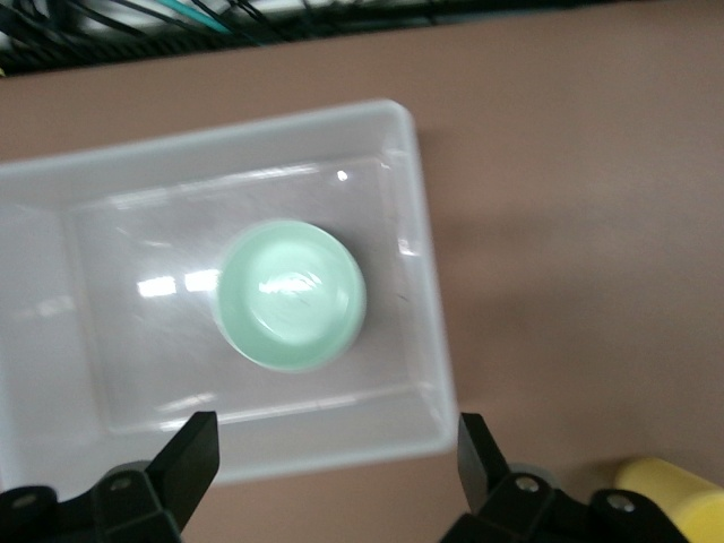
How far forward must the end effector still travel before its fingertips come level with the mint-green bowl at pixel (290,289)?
Around 223mm
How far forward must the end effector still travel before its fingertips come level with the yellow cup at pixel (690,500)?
Around 150mm
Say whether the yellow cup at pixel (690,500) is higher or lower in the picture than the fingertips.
Lower
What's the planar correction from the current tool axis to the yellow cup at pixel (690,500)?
251mm right and 118mm down
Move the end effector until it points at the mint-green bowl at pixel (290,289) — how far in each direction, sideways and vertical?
56mm left and 32mm up
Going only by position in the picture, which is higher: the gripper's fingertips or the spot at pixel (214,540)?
The gripper's fingertips
